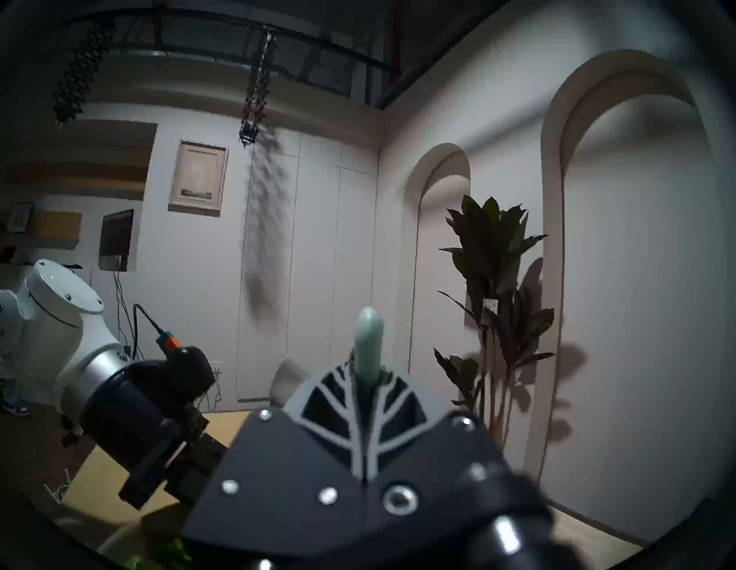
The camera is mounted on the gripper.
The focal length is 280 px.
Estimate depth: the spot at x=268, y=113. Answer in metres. 2.31 metres
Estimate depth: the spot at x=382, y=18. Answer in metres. 3.09 metres
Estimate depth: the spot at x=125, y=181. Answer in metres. 2.14 metres
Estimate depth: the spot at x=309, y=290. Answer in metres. 2.44 metres
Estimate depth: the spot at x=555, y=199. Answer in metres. 1.33 metres
